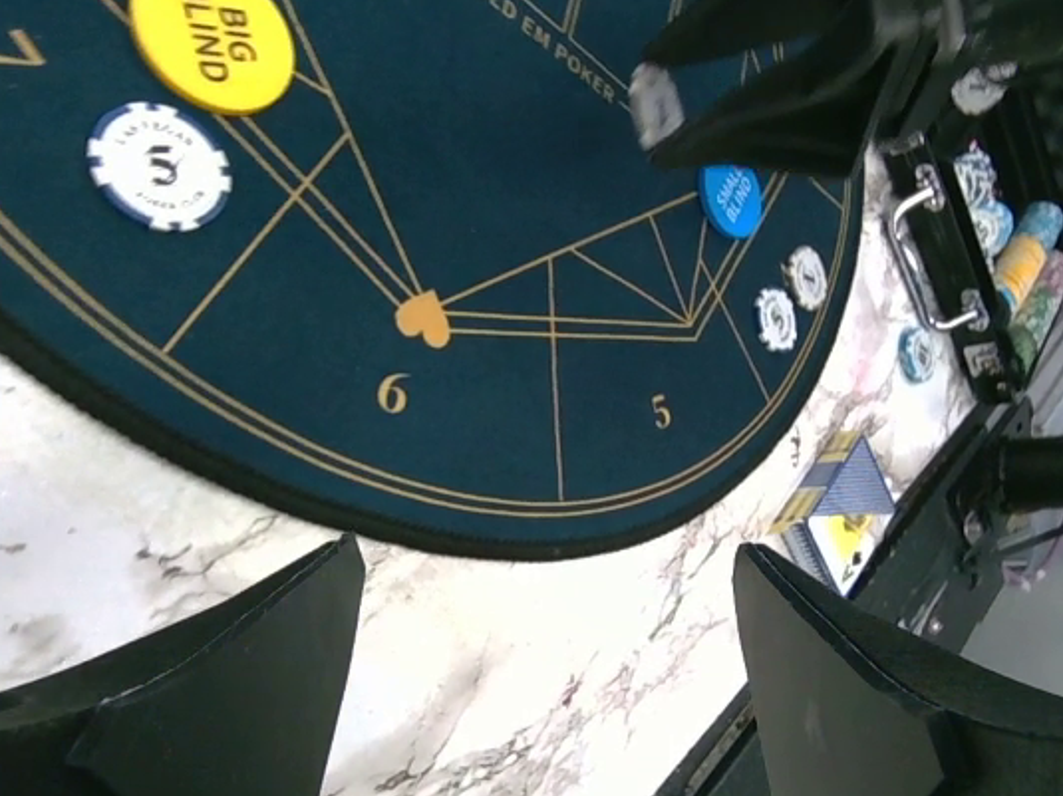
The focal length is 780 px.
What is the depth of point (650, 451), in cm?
38.6
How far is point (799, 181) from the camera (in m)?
0.491
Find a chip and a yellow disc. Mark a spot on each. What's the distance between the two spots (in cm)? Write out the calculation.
Chip: at (157, 165), depth: about 24.2 cm
Yellow disc: at (213, 36), depth: about 25.4 cm
Gap in the image plane: about 4.9 cm
Depth gap = 25.4 - 24.2 = 1.2 cm
Total distance = sqrt(gap in the image plane^2 + depth gap^2) = sqrt(4.9^2 + 1.2^2) = 5.0 cm
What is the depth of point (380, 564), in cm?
29.2
